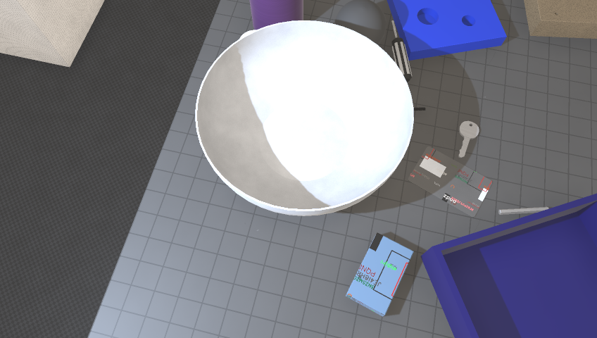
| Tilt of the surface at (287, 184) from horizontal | 28° |
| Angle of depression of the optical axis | 67° |
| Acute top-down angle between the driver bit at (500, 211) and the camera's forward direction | 87° |
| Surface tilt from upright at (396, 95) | 18° |
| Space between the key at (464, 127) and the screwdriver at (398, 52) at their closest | 8.5cm |
